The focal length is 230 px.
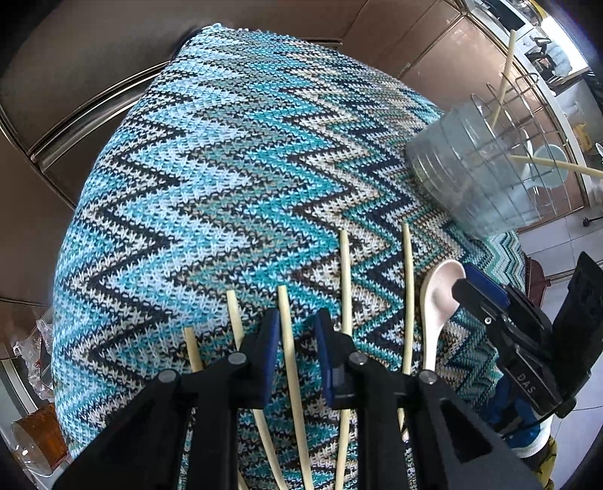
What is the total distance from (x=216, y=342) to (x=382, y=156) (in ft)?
0.62

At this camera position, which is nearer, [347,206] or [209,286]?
[209,286]

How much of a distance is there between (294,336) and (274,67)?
0.23 meters

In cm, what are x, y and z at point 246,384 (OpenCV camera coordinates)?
(-1.8, 4.6, 7.1)

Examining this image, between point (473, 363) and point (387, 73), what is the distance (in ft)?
2.95

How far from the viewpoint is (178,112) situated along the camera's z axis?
0.13 meters

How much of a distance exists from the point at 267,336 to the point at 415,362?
0.400ft

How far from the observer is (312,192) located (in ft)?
0.48

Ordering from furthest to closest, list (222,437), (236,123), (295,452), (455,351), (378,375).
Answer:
(455,351)
(236,123)
(295,452)
(378,375)
(222,437)

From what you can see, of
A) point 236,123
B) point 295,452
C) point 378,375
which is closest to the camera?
point 378,375

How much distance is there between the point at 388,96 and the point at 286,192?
0.665ft

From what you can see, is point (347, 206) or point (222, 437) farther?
point (347, 206)

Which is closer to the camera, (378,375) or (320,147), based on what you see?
(378,375)

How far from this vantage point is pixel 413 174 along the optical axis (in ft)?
0.61

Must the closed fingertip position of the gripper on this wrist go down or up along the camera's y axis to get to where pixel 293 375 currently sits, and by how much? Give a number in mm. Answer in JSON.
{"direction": "down", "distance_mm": 31}

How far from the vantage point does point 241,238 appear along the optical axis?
0.12 metres

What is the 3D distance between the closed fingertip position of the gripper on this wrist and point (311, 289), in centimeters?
1.6

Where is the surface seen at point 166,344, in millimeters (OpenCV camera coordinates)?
(-68, 46, 98)

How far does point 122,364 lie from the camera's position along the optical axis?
0.282 feet

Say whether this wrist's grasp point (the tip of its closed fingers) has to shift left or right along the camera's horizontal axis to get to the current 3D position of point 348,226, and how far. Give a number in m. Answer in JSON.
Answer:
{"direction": "right", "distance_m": 0.033}

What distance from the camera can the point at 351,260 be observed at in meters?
0.14

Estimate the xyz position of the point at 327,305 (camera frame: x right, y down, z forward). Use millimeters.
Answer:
(17, 30, 133)

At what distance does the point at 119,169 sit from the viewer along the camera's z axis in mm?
107

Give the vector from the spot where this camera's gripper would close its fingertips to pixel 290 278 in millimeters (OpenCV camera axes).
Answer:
(-4, -21, -1)

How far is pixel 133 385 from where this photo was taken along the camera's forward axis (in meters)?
0.09

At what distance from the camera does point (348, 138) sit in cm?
17.0

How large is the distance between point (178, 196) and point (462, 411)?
0.539 feet
